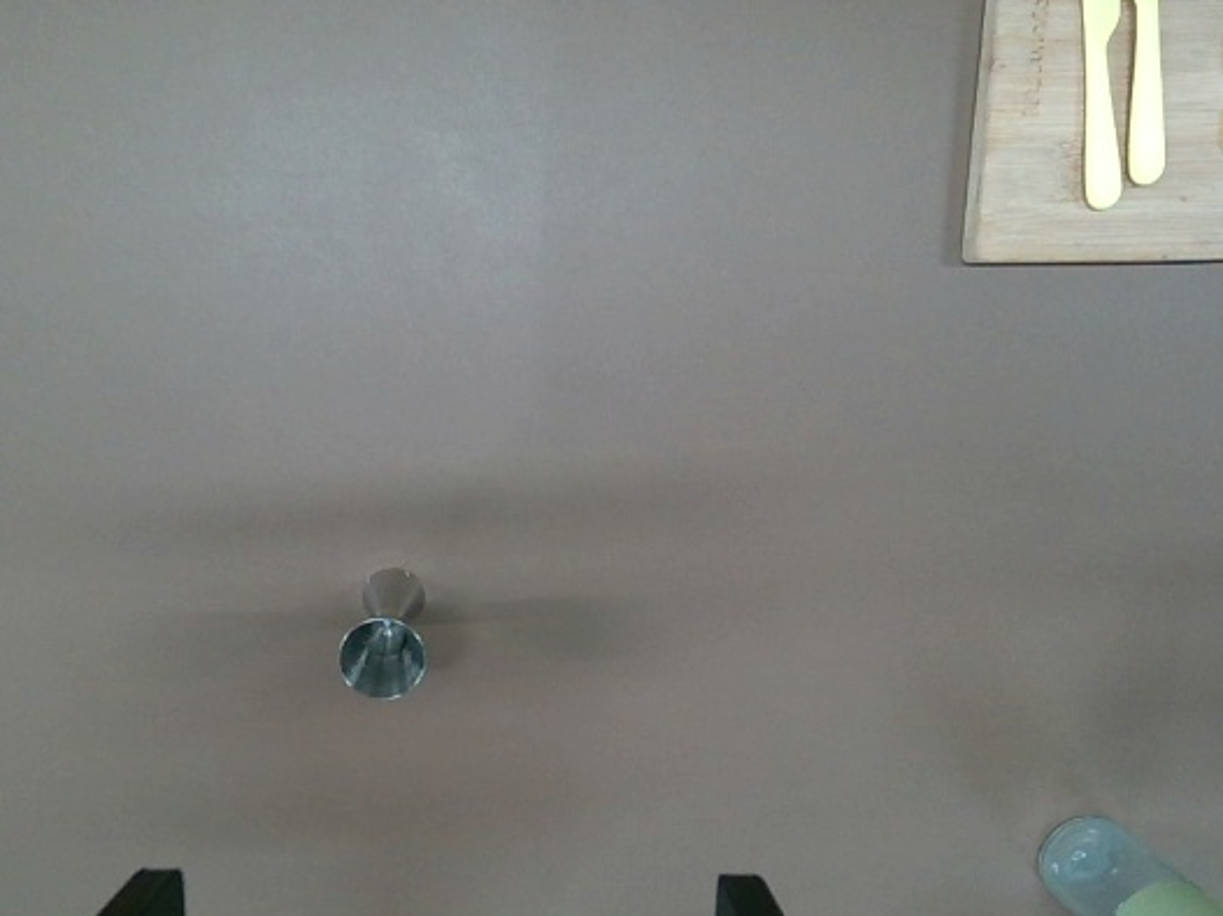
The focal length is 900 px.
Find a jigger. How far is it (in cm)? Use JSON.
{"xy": [382, 654], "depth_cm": 49.8}
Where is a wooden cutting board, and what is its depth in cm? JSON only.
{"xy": [1028, 212], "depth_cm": 55.5}
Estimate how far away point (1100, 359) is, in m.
0.60
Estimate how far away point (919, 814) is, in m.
0.68
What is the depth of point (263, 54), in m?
0.51
